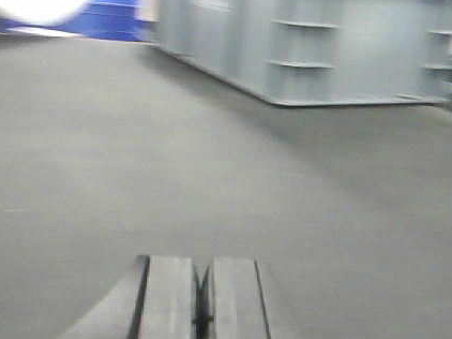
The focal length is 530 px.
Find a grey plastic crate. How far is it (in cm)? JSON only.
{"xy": [301, 32], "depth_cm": 80.7}
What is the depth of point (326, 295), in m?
0.37
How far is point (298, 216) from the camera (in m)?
0.49
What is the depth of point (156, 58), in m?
1.16
